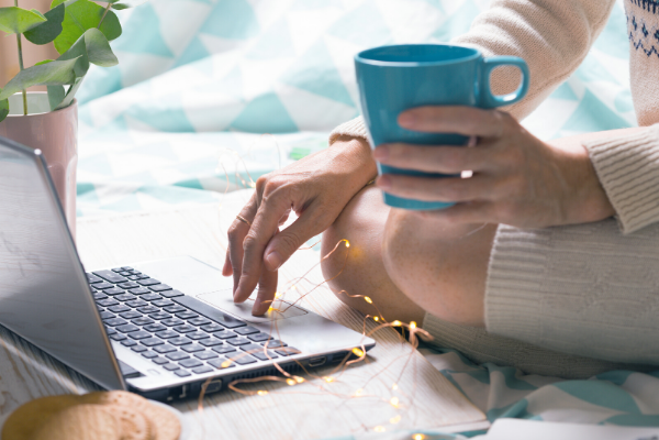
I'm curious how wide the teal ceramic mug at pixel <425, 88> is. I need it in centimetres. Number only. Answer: 9.9
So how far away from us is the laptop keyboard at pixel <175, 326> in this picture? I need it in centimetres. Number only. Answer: 75.1
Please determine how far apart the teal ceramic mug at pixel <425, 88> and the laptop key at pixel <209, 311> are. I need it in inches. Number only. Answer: 10.8
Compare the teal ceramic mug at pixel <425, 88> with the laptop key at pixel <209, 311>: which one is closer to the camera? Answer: teal ceramic mug
